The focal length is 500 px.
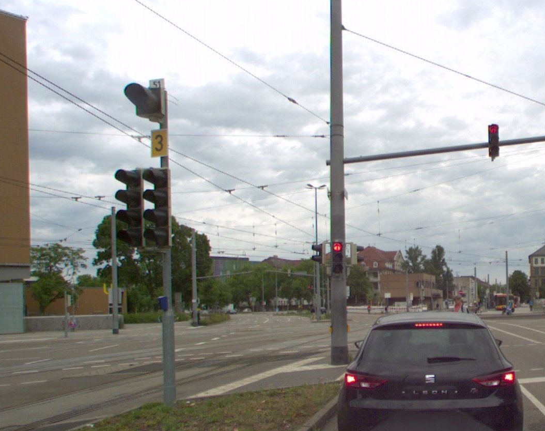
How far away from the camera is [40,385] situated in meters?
12.7

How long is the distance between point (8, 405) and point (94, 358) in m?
10.2

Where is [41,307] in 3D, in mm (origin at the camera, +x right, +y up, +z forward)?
(-27172, -12066, 73569)

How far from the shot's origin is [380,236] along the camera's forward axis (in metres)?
27.8

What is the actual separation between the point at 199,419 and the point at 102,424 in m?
1.25

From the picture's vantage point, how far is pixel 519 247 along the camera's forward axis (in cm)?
3288

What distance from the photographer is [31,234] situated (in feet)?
246

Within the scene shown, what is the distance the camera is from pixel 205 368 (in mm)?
14337

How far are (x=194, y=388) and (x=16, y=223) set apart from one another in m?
69.6

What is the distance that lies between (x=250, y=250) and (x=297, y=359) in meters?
20.6

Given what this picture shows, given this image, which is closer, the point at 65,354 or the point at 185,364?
the point at 185,364

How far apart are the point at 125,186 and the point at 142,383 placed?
5.61 metres

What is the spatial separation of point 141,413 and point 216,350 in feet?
44.3

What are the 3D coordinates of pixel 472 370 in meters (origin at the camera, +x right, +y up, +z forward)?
(1.67, -1.28, 3.88)

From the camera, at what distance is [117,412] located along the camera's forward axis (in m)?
8.26

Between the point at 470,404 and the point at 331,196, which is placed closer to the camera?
the point at 470,404

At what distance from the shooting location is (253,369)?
13.1 meters

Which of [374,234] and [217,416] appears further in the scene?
[374,234]

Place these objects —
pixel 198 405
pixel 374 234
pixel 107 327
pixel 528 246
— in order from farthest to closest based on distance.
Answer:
pixel 107 327 > pixel 528 246 > pixel 374 234 > pixel 198 405

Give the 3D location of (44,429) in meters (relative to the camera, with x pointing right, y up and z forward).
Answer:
(-2.90, -2.86, 7.57)

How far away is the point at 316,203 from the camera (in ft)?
183

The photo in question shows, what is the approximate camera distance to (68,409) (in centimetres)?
923

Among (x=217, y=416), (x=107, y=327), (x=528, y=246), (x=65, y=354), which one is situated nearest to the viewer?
(x=217, y=416)
